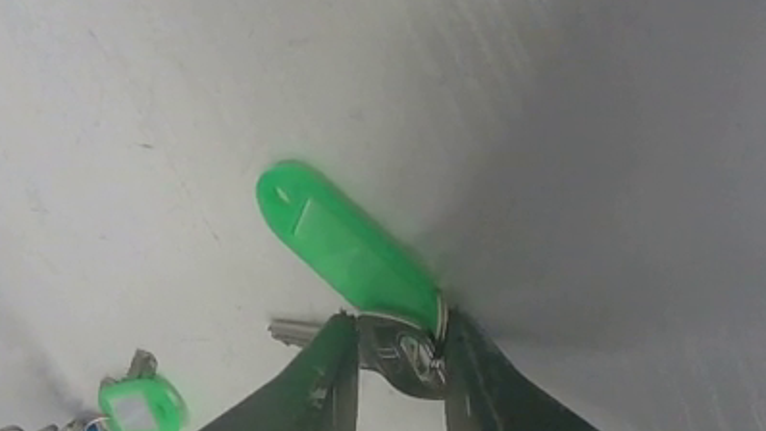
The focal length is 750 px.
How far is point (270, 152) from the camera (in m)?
0.161
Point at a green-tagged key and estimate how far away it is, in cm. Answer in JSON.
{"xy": [310, 214], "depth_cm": 15.3}
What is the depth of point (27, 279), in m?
0.255
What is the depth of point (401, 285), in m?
0.151
